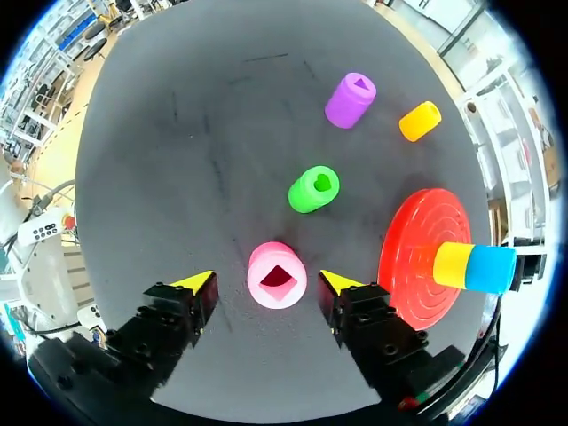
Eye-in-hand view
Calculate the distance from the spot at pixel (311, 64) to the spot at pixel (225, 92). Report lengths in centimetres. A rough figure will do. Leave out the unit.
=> 11
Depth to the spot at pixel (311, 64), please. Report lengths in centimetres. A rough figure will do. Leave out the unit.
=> 18
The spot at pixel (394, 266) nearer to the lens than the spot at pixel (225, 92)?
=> Yep.
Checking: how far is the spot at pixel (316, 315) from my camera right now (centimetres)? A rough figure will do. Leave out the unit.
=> 15
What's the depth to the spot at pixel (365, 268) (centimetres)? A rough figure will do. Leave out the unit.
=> 16
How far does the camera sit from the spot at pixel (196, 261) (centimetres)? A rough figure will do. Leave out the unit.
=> 15
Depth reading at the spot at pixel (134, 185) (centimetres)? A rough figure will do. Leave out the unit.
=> 16
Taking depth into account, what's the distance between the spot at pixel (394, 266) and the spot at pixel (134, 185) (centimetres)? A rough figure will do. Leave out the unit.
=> 27
